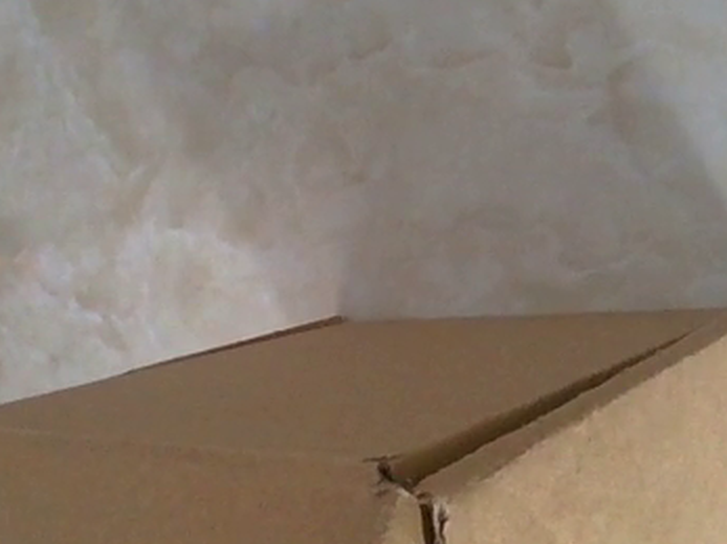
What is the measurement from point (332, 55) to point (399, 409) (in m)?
0.20

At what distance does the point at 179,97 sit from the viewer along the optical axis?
36.6cm

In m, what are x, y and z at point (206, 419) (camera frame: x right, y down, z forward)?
(-0.028, 0.027, 0.147)

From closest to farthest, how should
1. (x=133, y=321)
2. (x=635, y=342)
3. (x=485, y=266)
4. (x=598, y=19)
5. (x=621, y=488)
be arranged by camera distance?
(x=621, y=488) < (x=635, y=342) < (x=598, y=19) < (x=485, y=266) < (x=133, y=321)

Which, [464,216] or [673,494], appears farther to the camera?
[464,216]

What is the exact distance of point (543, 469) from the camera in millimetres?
121

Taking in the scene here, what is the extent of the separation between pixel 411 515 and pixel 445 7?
8.15 inches

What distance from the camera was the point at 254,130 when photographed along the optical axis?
1.103 ft

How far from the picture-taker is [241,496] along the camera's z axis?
0.12m

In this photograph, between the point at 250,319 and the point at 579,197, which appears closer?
the point at 579,197

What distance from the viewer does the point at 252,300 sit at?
34.7cm

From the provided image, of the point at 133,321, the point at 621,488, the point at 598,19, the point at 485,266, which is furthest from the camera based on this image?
the point at 133,321

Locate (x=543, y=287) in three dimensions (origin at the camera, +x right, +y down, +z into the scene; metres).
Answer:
(0.056, 0.005, 0.257)

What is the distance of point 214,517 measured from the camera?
4.56 inches

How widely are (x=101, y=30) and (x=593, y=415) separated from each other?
34.3 cm

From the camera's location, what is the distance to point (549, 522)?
0.402 ft

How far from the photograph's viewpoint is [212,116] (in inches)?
13.86

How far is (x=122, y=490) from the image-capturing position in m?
0.13

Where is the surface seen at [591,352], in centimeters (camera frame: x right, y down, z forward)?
(4.8, 1.7, 17.5)

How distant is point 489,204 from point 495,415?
14.9cm

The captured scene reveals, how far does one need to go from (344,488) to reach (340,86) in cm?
22.0

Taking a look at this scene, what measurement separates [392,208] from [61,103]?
0.23 meters

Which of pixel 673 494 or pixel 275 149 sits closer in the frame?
pixel 673 494
